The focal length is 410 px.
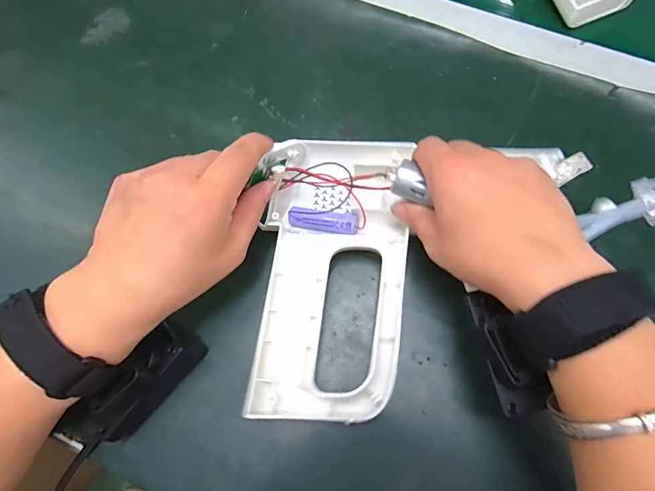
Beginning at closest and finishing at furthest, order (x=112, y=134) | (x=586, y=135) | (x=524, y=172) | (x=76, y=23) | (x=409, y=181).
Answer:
(x=524, y=172) → (x=409, y=181) → (x=586, y=135) → (x=112, y=134) → (x=76, y=23)

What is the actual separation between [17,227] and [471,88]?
1.232ft

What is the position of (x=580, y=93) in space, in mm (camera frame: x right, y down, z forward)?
(208, -125, 325)

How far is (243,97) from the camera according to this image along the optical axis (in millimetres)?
349

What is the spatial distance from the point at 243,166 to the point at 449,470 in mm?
223

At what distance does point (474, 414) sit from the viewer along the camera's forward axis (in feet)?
0.868

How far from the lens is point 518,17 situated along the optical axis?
36.8cm

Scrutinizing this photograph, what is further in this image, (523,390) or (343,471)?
(343,471)

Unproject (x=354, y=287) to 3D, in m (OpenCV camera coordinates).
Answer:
(0.020, 0.029, 0.294)

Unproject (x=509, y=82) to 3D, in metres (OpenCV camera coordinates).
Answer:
(0.152, -0.137, 0.335)

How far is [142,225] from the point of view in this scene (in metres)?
0.212

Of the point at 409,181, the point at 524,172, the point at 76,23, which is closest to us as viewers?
the point at 524,172

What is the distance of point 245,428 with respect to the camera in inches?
10.83

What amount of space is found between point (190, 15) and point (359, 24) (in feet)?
0.511

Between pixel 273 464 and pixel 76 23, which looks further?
pixel 76 23

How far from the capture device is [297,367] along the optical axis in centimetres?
25.7

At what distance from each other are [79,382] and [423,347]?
0.651 ft

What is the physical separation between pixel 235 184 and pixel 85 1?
31.7 centimetres

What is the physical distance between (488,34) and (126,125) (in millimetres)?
320

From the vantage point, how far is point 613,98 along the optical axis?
0.319m

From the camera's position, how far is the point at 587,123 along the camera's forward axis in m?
0.316

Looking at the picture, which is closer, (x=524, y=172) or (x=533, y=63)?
(x=524, y=172)

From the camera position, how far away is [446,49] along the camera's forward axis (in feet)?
1.138
